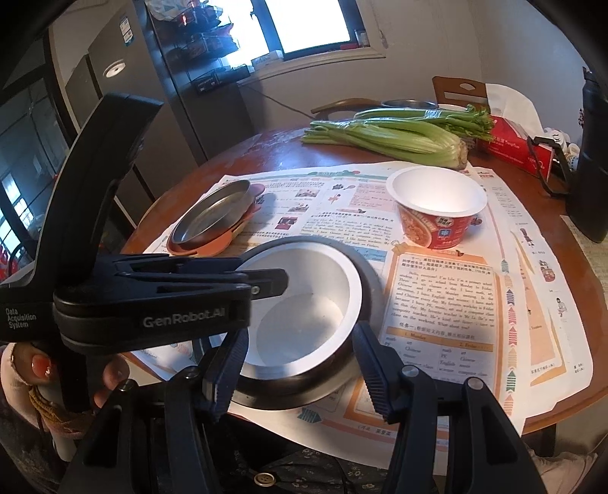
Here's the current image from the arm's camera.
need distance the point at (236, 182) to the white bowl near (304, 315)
26.0 cm
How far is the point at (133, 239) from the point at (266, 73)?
131.7 cm
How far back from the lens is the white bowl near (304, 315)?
18.3 cm
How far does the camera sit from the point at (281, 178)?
40.8 cm
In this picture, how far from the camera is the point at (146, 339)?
6.6 cm
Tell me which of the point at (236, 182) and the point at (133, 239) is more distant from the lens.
the point at (133, 239)
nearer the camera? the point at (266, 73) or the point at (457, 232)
the point at (457, 232)
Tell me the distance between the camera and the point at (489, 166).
30.0 cm
